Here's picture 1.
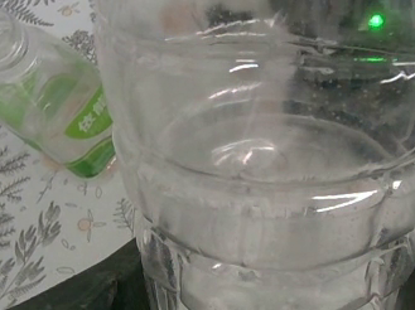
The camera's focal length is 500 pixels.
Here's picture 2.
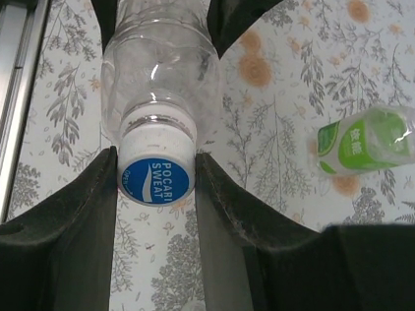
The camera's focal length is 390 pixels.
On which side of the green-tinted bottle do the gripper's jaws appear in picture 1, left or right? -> right
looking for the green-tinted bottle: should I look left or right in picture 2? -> right
